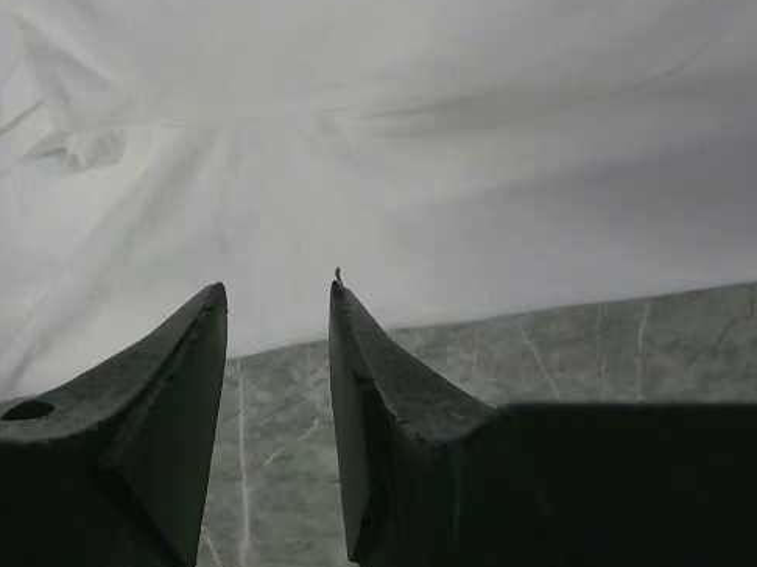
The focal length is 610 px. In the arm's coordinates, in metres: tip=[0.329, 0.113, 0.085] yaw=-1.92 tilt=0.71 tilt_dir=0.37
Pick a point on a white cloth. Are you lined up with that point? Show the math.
White cloth: at (480, 84)
Spot straight below the gripper: (389, 213)
Gap right in the picture ~ 0.027 m
Gap up in the picture ~ 0.045 m
Picture right, in the arm's axes = (cos(yaw), sin(yaw)) = (cos(-1.92), sin(-1.92)) = (-0.342, -0.940)
Picture up, in the arm's axes = (-sin(yaw), cos(yaw)) = (0.940, -0.342)
Move = gap right * picture right + gap up * picture up = 0.027 * (-0.342, -0.940) + 0.045 * (0.940, -0.342) = (0.033, -0.041) m
Goal = tip + move = (0.329, 0.113) + (0.033, -0.041) = (0.362, 0.072) m
Length of the move = sqrt(0.033**2 + (-0.041)**2) = 0.053 m
Lined up (within 0.02 m)? 0.053 >= 0.02, so no
